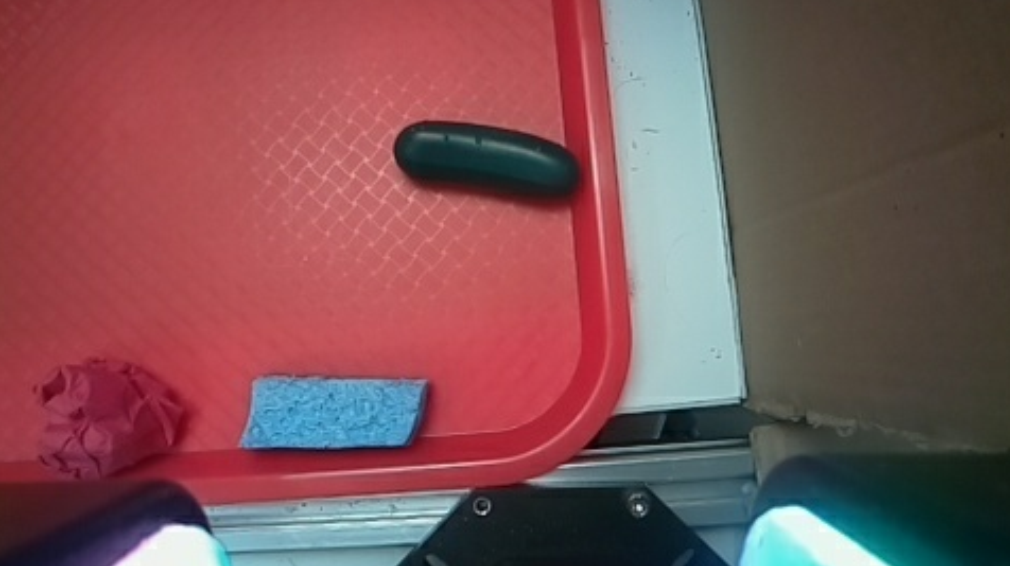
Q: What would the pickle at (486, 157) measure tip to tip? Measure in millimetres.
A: close to 73 millimetres
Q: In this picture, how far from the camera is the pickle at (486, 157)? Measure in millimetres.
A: Looks like 274 millimetres.
